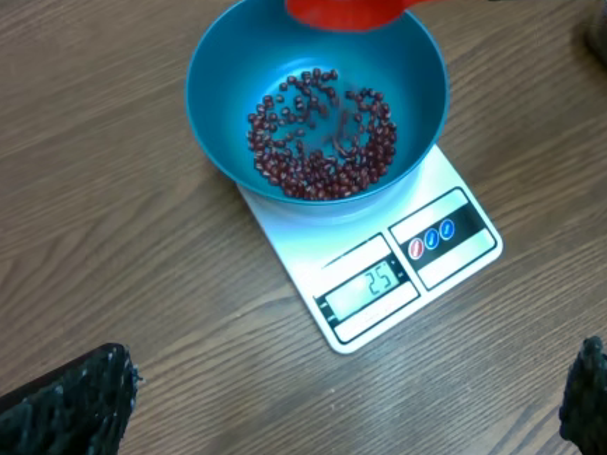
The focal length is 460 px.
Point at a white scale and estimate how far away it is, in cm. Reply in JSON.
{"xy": [377, 251], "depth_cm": 33.7}
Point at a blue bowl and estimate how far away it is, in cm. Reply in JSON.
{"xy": [260, 46], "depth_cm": 33.7}
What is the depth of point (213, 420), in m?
0.312
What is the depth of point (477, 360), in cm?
33.3
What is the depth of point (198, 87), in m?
0.294
